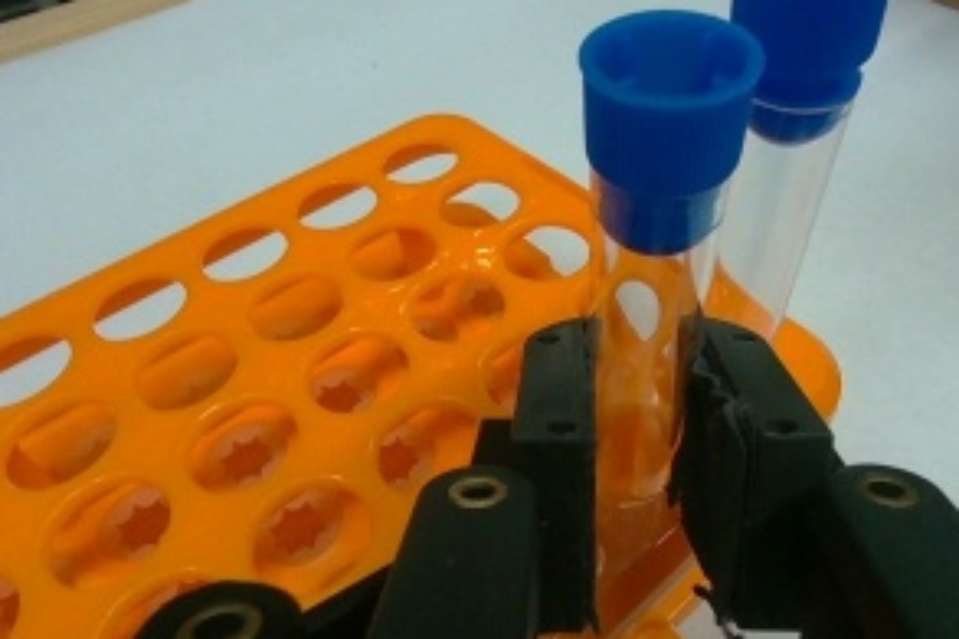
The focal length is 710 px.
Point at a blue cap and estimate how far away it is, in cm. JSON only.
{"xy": [666, 162], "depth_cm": 5.7}
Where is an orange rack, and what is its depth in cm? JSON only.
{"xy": [211, 440], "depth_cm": 12.1}
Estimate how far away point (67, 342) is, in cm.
13.4
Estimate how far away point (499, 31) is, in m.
0.306
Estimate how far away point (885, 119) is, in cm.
25.7
